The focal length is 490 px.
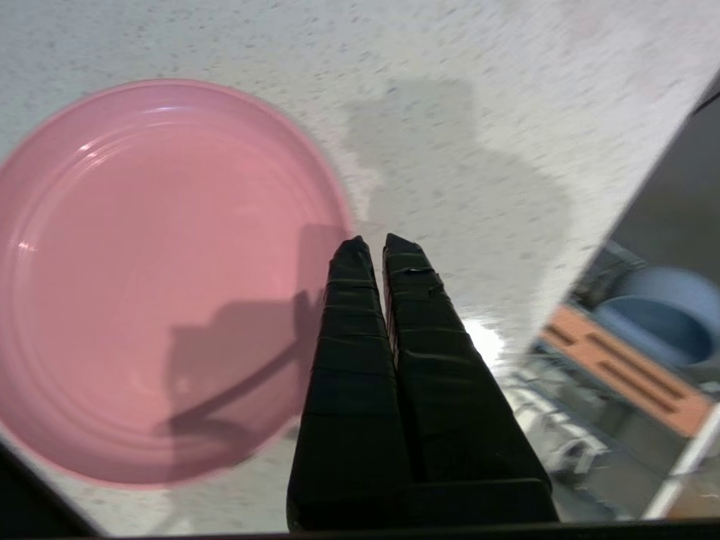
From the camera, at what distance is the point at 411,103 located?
28.0cm

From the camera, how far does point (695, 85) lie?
0.905 ft

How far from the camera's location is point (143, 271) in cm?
25.6

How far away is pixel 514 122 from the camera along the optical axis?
277 millimetres

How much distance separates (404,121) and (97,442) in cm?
23.4

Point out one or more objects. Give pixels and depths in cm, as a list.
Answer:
- pink plate (142, 277): 25.5 cm
- countertop (496, 91): 28.1 cm

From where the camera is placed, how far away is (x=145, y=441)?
0.24 m

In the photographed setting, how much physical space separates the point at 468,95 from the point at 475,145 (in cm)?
3.0

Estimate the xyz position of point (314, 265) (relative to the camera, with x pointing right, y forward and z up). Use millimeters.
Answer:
(-24, 250, 2)

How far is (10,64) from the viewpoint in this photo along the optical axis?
28.8cm

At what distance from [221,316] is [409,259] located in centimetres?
15.7

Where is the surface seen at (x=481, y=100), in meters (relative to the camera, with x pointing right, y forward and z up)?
(0.068, 0.280, 0.096)

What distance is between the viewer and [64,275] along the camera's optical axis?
25.4cm

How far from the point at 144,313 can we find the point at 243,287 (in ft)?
0.18

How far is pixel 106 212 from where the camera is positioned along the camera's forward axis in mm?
260
